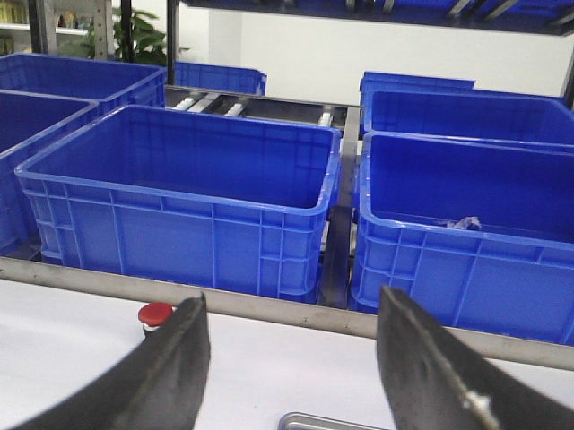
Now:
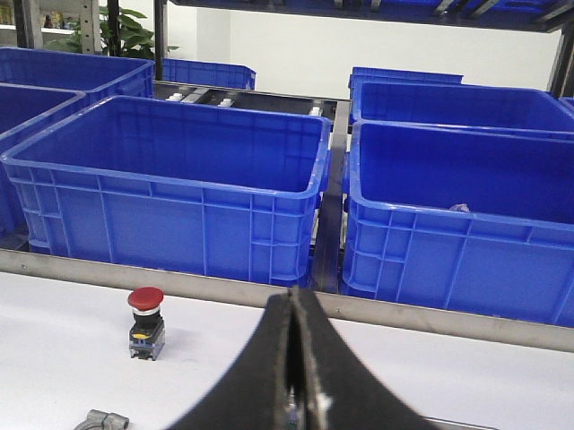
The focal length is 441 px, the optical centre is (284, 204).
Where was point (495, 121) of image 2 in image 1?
[507, 131]
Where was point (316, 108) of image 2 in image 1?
[326, 115]
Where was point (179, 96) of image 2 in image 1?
[191, 101]
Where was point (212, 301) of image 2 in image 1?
[220, 314]
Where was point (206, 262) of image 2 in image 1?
[215, 275]
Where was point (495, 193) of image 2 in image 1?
[506, 206]
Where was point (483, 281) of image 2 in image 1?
[493, 300]
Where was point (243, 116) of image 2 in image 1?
[254, 127]
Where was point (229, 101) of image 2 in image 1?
[239, 106]
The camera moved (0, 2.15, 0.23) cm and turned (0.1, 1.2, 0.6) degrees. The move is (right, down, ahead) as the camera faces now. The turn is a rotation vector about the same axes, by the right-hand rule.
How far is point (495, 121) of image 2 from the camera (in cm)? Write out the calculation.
Same point in image 1: (507, 131)
Lens distortion: small
With the camera's turn undone = (507, 131) rotated by (-0.1, -1.2, -0.6) degrees = (495, 130)
Shift in y = 130 - 121 = 9 px, too small to triangulate
Depth ≈ 104.9 cm
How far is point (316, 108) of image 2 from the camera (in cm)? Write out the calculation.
Same point in image 1: (326, 115)
Lens distortion: small
With the camera's turn undone = (326, 115) rotated by (-0.1, -1.2, -0.6) degrees = (316, 116)
Shift in y = 116 - 108 = 8 px, too small to triangulate
Depth ≈ 142.3 cm
